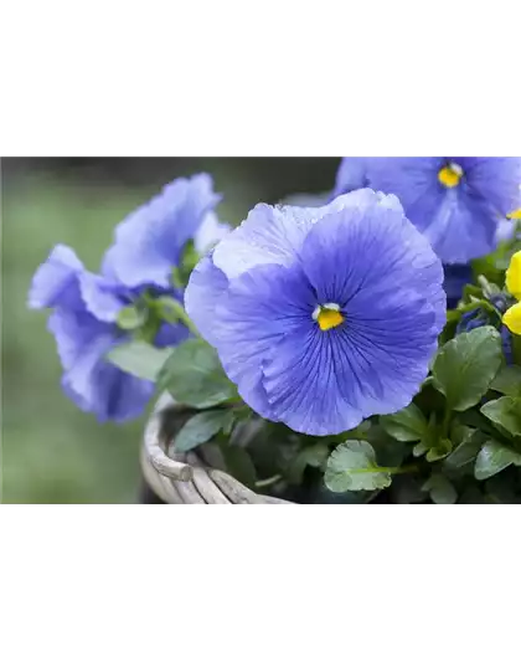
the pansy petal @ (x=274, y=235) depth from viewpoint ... 40.2cm
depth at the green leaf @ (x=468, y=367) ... 41.5cm
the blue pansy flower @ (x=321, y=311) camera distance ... 40.0cm
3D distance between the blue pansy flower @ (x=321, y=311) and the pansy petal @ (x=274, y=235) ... 2.5cm
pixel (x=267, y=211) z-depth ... 40.1cm
